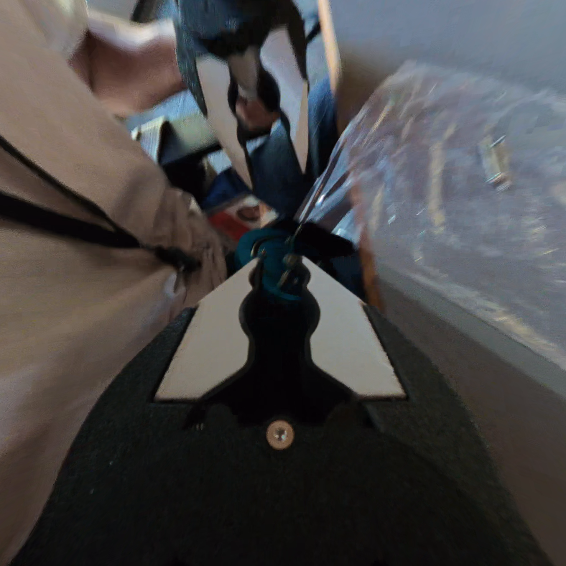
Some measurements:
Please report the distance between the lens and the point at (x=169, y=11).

1.905 m from the camera.

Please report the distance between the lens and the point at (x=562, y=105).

0.164 m from the camera.

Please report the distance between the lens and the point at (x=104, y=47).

0.281 m from the camera.

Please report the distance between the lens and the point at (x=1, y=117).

0.138 m from the camera.

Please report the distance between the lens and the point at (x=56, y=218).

0.167 m from the camera.

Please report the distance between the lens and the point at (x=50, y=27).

0.227 m from the camera.

